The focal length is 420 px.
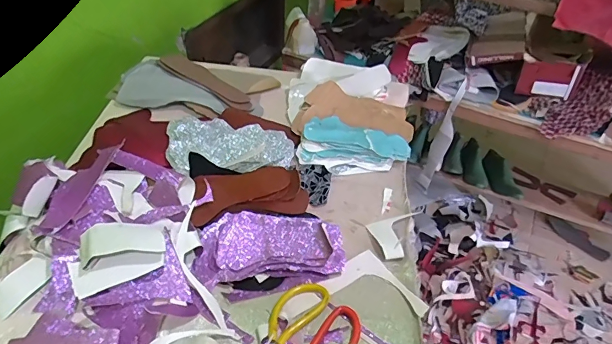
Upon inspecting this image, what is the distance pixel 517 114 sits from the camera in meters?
1.137

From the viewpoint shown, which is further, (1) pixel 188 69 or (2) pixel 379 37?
(2) pixel 379 37

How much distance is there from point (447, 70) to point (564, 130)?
0.344 meters

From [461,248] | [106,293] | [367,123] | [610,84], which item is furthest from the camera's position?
[461,248]

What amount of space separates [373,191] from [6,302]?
56.4 cm

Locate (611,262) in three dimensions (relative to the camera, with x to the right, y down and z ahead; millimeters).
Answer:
(1150, 340, 1574)

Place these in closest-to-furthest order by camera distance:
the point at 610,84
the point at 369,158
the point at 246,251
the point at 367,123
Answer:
the point at 246,251 < the point at 369,158 < the point at 367,123 < the point at 610,84

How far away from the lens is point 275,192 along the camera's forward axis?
26.90 inches

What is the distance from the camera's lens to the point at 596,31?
0.994m

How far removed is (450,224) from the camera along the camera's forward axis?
1628mm

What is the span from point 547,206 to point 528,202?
62 millimetres

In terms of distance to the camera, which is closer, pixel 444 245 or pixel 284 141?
pixel 284 141

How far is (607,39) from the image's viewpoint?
3.265 ft

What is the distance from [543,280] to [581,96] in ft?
2.269

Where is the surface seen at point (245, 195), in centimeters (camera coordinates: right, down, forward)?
(-9.8, 3.8, 67.3)

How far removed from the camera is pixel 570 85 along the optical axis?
111.4 centimetres

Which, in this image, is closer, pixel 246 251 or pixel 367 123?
pixel 246 251

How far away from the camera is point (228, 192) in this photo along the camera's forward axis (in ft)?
2.197

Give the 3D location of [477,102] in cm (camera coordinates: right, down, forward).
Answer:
(47.5, -19.4, 116.0)

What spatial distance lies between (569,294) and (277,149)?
129.9 cm

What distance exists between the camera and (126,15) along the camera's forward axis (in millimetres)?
1433

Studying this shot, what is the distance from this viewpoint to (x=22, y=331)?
0.524 meters

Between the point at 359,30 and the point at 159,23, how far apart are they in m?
0.748
